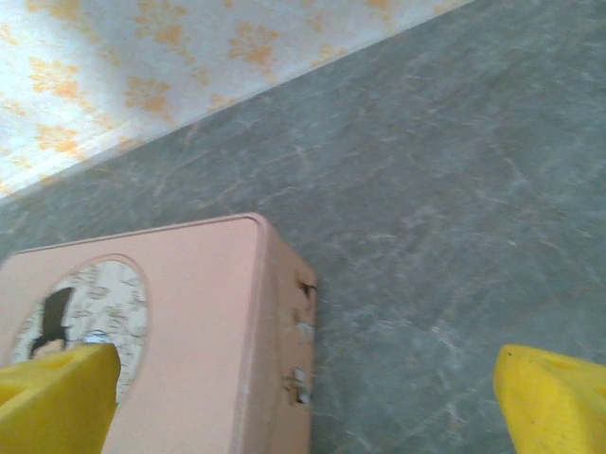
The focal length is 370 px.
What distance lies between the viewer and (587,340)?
19.9cm

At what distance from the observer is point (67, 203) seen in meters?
0.459

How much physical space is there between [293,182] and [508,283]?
0.619 feet

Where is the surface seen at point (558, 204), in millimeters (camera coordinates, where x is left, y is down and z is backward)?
(-163, -12, -238)

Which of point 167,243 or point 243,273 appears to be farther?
point 167,243

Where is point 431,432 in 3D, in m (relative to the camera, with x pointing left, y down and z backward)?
(-0.070, 0.117, -0.206)

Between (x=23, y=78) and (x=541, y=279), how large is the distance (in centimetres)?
52.3

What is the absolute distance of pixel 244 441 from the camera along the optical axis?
162 millimetres

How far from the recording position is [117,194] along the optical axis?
0.426 m

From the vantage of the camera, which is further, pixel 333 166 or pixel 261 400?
pixel 333 166

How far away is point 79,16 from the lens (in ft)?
1.177

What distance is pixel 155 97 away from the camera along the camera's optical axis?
0.442 metres

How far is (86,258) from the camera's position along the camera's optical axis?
0.840 ft

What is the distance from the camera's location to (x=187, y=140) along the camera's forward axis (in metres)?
0.425

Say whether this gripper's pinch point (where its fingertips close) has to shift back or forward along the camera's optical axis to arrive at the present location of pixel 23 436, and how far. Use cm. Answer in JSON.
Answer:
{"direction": "back", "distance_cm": 2.9}

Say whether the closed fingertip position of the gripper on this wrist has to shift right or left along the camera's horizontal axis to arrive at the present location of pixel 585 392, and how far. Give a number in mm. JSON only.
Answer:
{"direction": "right", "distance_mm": 51}

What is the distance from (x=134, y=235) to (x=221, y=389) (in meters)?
0.127

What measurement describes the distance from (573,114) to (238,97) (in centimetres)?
33.0

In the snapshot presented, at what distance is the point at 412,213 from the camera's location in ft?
0.899

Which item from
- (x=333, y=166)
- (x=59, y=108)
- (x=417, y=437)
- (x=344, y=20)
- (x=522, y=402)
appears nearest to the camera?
(x=522, y=402)

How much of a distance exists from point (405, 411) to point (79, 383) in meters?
0.189

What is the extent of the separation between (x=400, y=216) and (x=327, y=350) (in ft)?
0.363

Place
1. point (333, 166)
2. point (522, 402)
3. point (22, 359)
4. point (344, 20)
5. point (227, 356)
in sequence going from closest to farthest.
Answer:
point (522, 402) < point (227, 356) < point (22, 359) < point (333, 166) < point (344, 20)

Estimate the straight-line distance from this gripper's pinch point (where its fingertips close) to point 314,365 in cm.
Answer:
16.6

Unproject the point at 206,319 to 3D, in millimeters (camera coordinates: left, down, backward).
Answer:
(52, 50, -194)

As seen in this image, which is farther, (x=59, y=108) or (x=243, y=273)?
(x=59, y=108)

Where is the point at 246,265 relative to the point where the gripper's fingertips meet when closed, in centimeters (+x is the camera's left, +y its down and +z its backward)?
(3.3, -1.3, -10.7)
